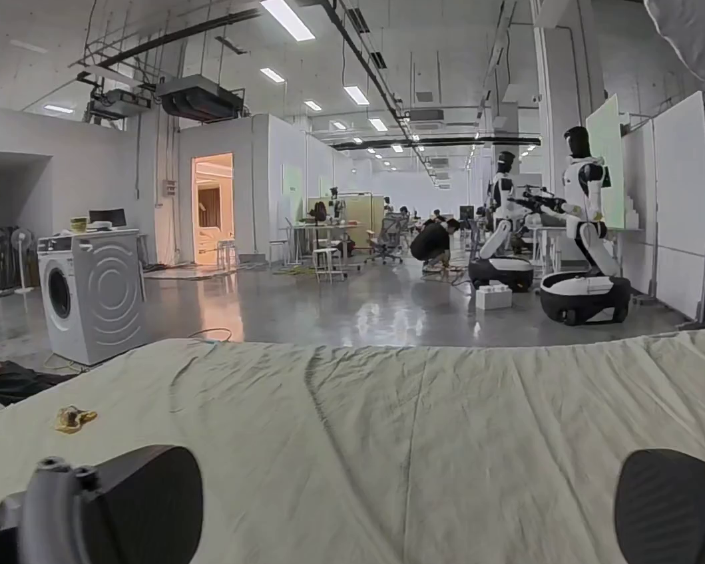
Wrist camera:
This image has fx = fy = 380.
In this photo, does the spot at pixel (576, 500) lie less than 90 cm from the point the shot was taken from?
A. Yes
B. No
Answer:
A
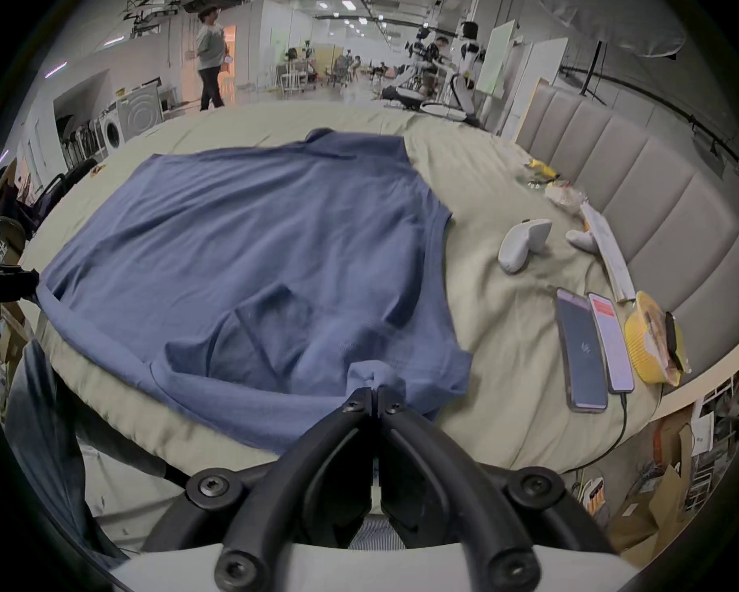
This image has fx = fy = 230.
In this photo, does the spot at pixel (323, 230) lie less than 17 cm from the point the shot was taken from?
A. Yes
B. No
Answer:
B
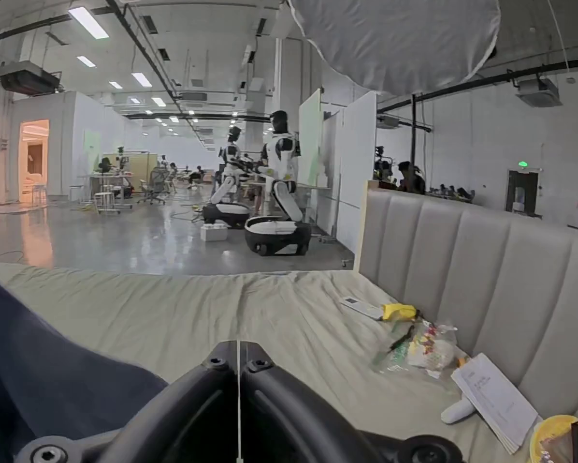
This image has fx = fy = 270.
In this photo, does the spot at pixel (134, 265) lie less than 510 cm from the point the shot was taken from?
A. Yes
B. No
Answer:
A
